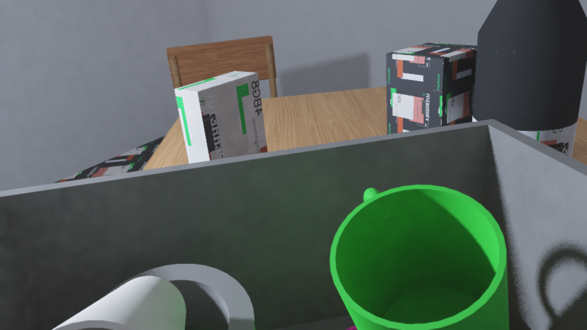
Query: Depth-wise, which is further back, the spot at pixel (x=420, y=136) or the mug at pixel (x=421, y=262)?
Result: Ranking the spot at pixel (x=420, y=136) and the mug at pixel (x=421, y=262) by depth, the farther comes out as the spot at pixel (x=420, y=136).
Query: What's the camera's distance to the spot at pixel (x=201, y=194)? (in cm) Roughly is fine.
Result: The estimated depth of the spot at pixel (x=201, y=194) from the camera is 35 cm.
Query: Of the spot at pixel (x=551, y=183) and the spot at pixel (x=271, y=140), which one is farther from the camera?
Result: In this photo, of the spot at pixel (x=271, y=140) and the spot at pixel (x=551, y=183), the more distant one is the spot at pixel (x=271, y=140).
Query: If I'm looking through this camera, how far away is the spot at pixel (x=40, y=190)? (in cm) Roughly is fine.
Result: The picture puts the spot at pixel (x=40, y=190) at a depth of 33 cm.
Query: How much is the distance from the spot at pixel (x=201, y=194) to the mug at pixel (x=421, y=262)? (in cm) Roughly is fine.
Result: The distance from the spot at pixel (x=201, y=194) to the mug at pixel (x=421, y=262) is 17 cm.
